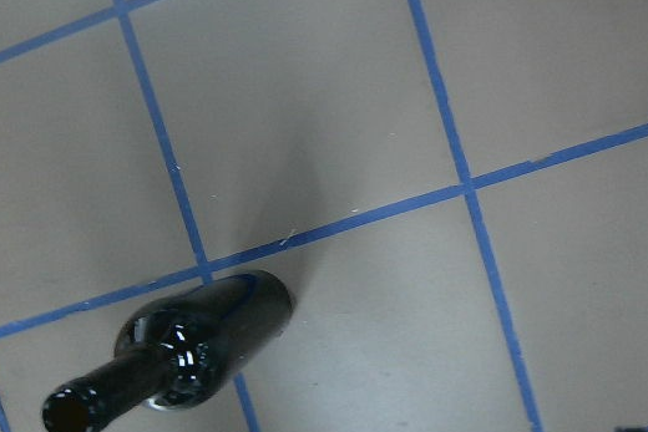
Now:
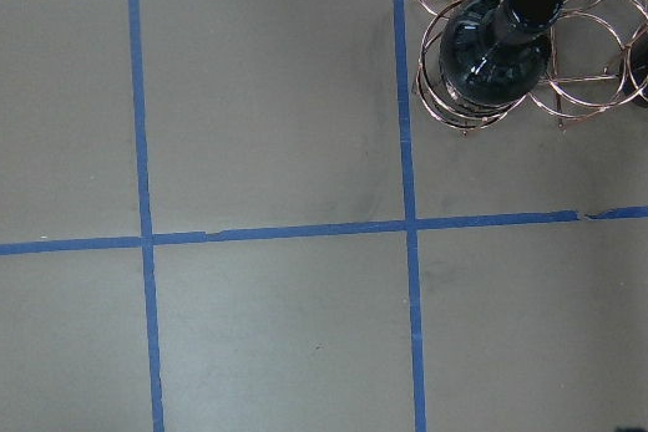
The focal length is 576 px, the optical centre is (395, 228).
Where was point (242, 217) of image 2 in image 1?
[568, 133]
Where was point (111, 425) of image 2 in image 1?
[473, 392]
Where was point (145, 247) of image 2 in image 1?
[466, 193]
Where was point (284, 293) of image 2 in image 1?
[636, 206]
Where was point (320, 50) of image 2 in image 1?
out of view
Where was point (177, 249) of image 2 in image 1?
[503, 187]
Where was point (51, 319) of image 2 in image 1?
[384, 294]
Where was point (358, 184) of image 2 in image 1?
out of view
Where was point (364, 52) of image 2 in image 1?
out of view
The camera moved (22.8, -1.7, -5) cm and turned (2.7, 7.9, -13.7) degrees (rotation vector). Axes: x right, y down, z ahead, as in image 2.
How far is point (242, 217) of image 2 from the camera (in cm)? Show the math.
In image 1: (568, 133)
Lens distortion: small
With the camera's turn undone = (568, 133) rotated by (-2.7, -7.9, 13.7) degrees = (498, 196)
Disparity in x = 498 - 242 = 256 px
Pixels from centre = 498 - 395 = 103 px
Depth = (focal length × move right - pixels from centre × move ahead) / disparity = (576 × 22.8 - 103 × (-5)) / 256 = (13132.8 - (-515)) / 256 = 13647.8 / 256 = 53.3 cm
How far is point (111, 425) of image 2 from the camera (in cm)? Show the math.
In image 1: (473, 392)
Lens distortion: small
With the camera's turn undone = (473, 392) rotated by (-2.7, -7.9, 13.7) degrees = (350, 425)
Disparity in x = 350 - 111 = 239 px
Pixels from centre = 350 - 395 = -45 px
Depth = (focal length × move right - pixels from centre × move ahead) / disparity = (576 × 22.8 - (-45) × (-5)) / 239 = (13132.8 - 225) / 239 = 12907.8 / 239 = 54.0 cm
